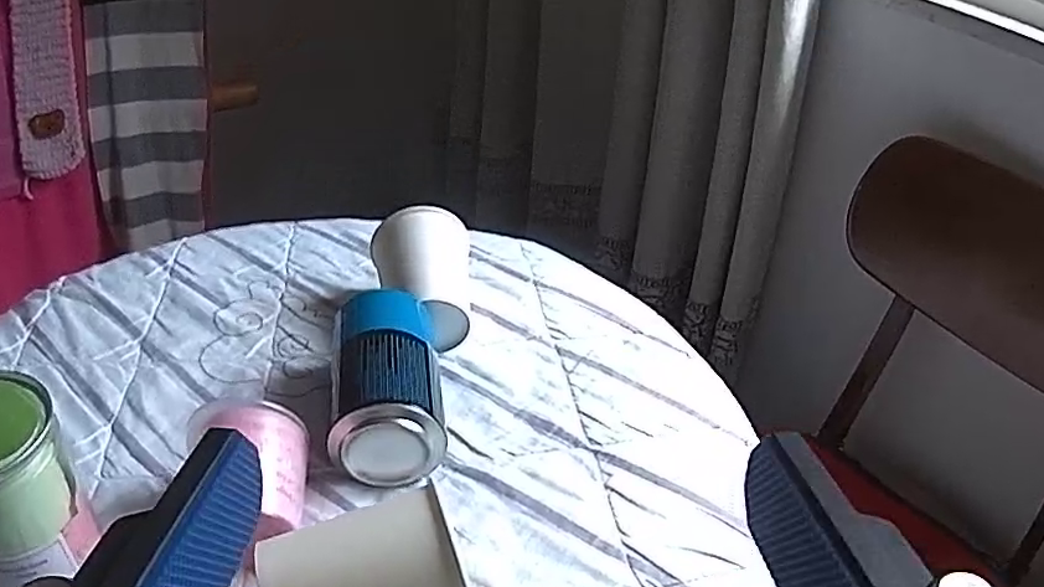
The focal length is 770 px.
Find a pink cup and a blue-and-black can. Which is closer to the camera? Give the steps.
Pink cup: pixel (282, 483), depth ≈ 34.6 cm
Blue-and-black can: pixel (386, 433), depth ≈ 38.3 cm
Depths: 34.6 < 38.3
Answer: pink cup
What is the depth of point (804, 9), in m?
0.801
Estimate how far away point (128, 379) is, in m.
0.462
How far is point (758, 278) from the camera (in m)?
0.982
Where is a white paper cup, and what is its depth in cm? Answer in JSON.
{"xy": [372, 573], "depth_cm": 28.9}
